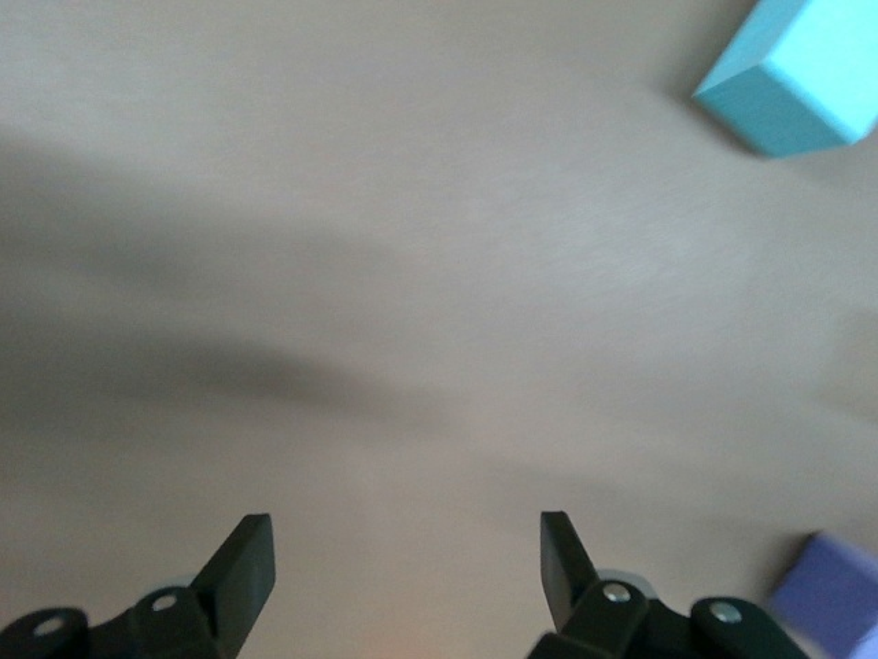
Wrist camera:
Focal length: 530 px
**Question:** Seen from the wrist camera, if a straight sideways move brings the gripper against the light blue block at 790,85, which side of the light blue block at 790,85, right or left, gets touched?
1: right 2: left
**Answer:** 2

**Question:** To remove the purple block at 827,596 from the shot by discarding one half, left or right, which half goes?
1: right 2: left
**Answer:** 1

